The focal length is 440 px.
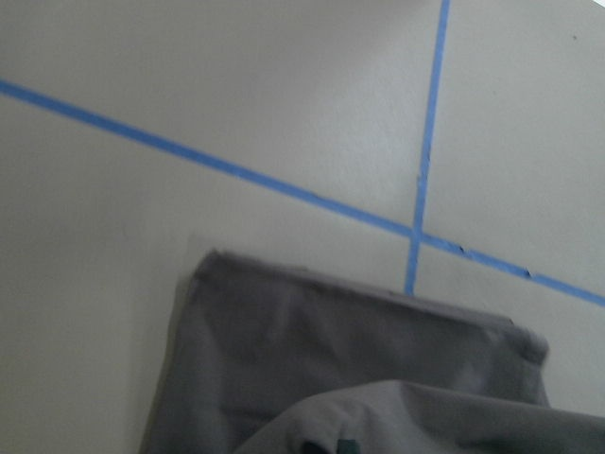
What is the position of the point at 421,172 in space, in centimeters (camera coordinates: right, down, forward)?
(11.2, -5.4, 41.5)

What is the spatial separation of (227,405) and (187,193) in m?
0.16

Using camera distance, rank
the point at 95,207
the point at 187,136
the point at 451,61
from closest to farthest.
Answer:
the point at 95,207 → the point at 187,136 → the point at 451,61

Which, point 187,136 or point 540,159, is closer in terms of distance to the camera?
point 187,136

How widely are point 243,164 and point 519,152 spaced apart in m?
0.30

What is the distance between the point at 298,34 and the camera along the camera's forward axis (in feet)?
1.34

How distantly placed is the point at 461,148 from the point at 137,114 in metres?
0.30

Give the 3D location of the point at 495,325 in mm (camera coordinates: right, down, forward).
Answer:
(175, 87, 399)

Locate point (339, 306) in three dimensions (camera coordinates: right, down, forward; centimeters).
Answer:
(3.0, 6.2, 35.2)

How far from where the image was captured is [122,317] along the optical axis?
11.90 inches

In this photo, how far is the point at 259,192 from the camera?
0.36 m

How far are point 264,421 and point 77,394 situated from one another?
12.6 cm

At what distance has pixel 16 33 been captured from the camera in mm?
326

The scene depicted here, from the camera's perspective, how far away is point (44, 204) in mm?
303

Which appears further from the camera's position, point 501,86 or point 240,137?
point 501,86

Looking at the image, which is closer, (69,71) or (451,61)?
(69,71)

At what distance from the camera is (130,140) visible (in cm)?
33.3

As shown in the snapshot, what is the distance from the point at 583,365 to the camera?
0.42 meters

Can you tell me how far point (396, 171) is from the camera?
0.41 m

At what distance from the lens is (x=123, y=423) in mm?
286

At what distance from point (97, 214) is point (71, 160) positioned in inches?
1.74

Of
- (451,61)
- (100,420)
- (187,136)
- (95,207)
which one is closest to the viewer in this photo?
(100,420)

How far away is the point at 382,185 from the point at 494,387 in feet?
0.66
